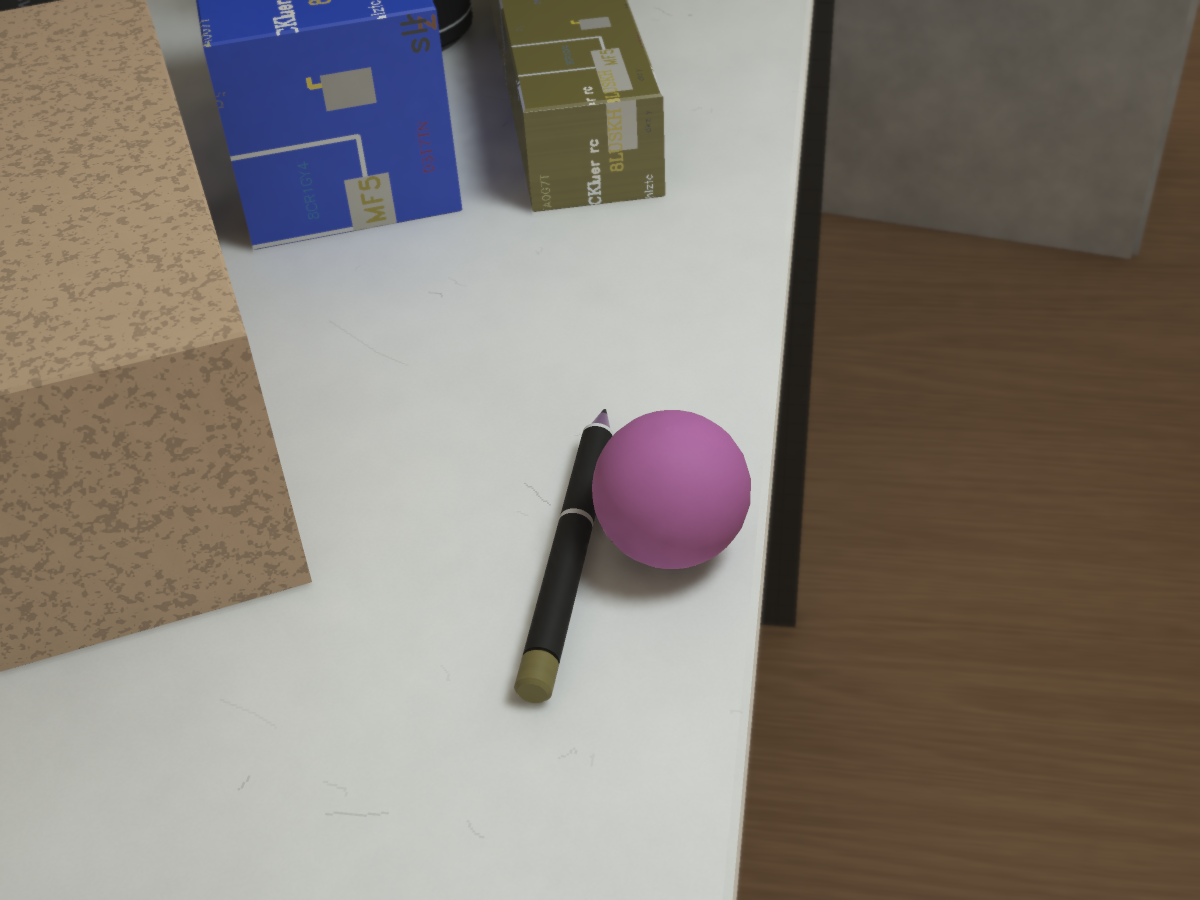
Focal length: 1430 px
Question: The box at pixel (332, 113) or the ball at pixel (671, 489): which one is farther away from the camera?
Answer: box

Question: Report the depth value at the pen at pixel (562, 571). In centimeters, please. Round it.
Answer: 36

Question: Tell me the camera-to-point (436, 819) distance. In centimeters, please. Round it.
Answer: 31

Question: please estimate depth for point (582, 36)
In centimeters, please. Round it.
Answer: 51

